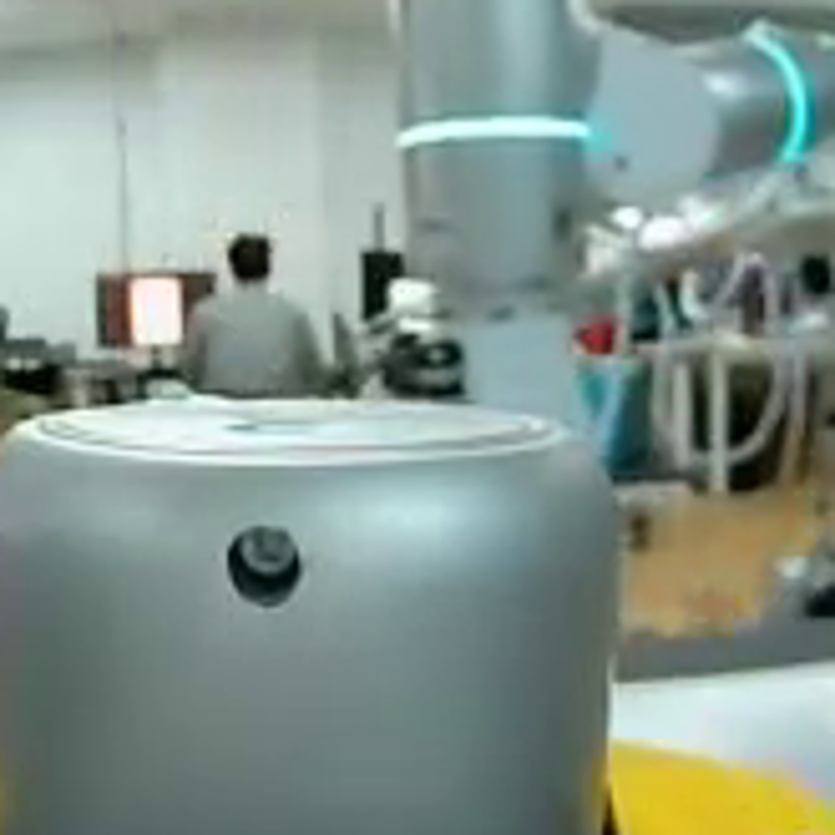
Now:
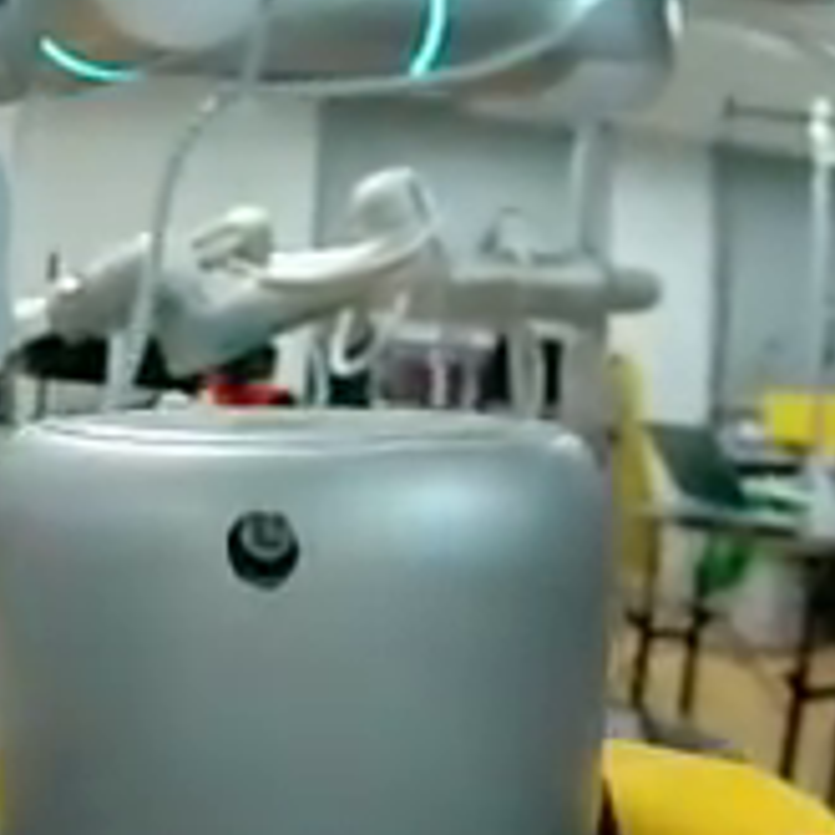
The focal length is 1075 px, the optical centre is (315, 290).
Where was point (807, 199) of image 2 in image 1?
out of view
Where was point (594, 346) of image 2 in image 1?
out of view
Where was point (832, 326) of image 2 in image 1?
out of view
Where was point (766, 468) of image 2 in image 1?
out of view
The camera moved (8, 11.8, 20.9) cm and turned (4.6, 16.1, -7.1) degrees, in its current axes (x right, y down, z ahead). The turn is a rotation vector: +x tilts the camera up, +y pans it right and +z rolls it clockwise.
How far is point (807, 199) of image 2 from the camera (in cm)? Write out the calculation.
Match in image 1: out of view, so can't triangulate
Estimated depth ≈ 457.8 cm
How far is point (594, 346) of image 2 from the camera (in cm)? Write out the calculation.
Match in image 1: out of view, so can't triangulate
Estimated depth ≈ 220.0 cm
